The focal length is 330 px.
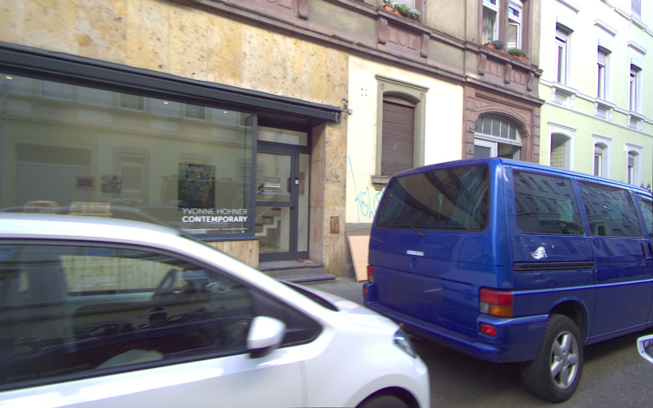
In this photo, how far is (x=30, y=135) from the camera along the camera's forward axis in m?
8.17

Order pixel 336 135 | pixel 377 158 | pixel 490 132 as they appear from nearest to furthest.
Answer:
pixel 336 135 < pixel 377 158 < pixel 490 132

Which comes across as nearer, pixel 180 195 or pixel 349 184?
pixel 349 184

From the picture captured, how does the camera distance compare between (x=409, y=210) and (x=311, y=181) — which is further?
(x=311, y=181)

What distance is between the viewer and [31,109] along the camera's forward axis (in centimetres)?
817

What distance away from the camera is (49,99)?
834cm

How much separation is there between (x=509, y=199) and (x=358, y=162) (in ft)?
13.9

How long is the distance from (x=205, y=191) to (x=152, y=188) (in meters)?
1.43

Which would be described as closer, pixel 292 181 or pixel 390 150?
pixel 292 181

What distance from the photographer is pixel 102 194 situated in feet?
29.3

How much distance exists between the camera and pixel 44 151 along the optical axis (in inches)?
327

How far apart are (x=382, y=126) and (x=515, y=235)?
5.02 meters

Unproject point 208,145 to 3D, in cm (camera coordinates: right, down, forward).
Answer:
(-367, -181, 1024)

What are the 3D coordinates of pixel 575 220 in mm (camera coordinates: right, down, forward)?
(2140, 114, 2911)

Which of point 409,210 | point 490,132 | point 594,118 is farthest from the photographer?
point 594,118

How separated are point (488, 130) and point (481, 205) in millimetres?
7548

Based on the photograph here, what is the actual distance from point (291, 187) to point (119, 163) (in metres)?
5.60

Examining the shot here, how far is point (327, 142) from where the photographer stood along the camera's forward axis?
20.8 ft

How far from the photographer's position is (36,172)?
27.0 feet

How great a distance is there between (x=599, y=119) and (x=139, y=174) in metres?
15.4

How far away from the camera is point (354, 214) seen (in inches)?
263

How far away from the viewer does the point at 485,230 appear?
255cm

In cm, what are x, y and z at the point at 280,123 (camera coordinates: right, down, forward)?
(-93, -154, 647)
